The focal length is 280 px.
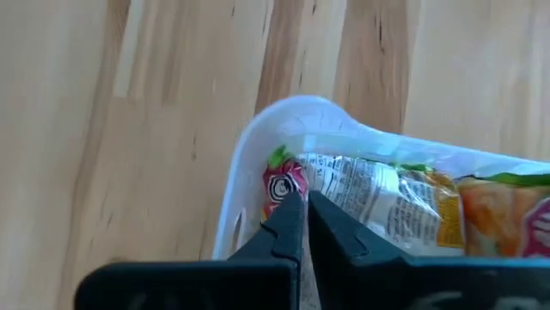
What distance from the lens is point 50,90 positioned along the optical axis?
0.549 feet

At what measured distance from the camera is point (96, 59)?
0.552 feet

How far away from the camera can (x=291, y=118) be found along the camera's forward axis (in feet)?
0.48

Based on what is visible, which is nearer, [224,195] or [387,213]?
[387,213]

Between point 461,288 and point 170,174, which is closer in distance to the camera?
point 461,288

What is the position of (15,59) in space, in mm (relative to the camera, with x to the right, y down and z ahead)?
(-162, -58, 169)

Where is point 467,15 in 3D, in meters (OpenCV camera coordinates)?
(0.112, -0.083, 0.166)

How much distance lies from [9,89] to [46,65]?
0.03 metres

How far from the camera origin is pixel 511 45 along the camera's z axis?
0.16m

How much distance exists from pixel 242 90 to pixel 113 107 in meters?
0.08

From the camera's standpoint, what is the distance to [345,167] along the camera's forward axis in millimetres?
127

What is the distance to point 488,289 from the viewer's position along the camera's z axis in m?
0.04

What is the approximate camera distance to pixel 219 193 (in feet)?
0.53

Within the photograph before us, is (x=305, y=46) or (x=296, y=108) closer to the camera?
(x=296, y=108)

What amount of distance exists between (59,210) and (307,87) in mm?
163

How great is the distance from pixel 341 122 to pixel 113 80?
138mm

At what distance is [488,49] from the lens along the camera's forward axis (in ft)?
0.54

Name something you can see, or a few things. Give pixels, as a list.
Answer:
- clear bin (249, 164)
